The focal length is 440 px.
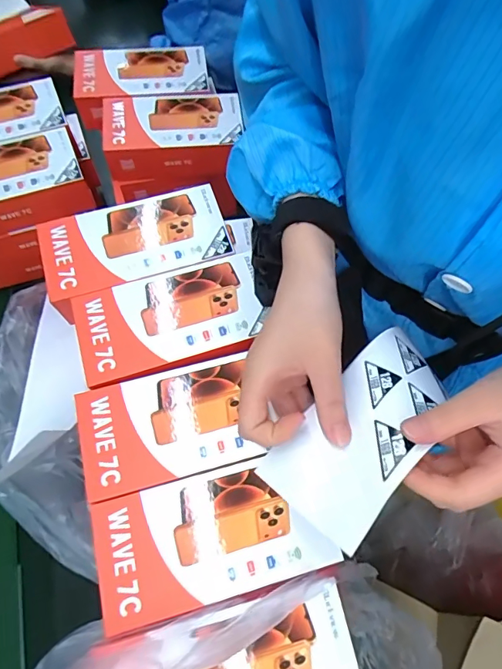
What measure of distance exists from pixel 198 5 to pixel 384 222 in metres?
0.617

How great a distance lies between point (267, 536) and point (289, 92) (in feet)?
1.161

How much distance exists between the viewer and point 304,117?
1.119 ft

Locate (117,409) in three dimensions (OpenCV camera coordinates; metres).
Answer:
(-0.114, 0.064, 0.384)

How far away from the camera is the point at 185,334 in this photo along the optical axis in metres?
0.409

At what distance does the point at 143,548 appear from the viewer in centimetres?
34.5

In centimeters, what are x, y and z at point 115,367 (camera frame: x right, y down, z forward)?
(-12.0, 2.9, 39.6)

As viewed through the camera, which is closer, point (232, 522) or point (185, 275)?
point (232, 522)

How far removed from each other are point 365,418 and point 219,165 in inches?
17.27

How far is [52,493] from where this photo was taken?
0.450 m

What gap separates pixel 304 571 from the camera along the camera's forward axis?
338 mm

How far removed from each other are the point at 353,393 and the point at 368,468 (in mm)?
56

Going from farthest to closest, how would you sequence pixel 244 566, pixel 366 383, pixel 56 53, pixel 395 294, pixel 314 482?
pixel 56 53
pixel 395 294
pixel 244 566
pixel 366 383
pixel 314 482

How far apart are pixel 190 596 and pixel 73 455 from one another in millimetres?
193

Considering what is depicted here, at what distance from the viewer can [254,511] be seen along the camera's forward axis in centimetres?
35.3

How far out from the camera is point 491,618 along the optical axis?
70.8cm

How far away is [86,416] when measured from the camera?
0.379 m

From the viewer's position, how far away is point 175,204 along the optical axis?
0.461m

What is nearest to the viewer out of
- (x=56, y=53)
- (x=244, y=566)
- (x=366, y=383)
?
(x=366, y=383)

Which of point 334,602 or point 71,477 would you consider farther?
point 71,477

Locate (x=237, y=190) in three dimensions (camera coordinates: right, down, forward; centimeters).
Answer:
(-1.1, -12.4, 37.8)

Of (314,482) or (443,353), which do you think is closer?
(314,482)

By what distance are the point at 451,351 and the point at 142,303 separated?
29.6 cm
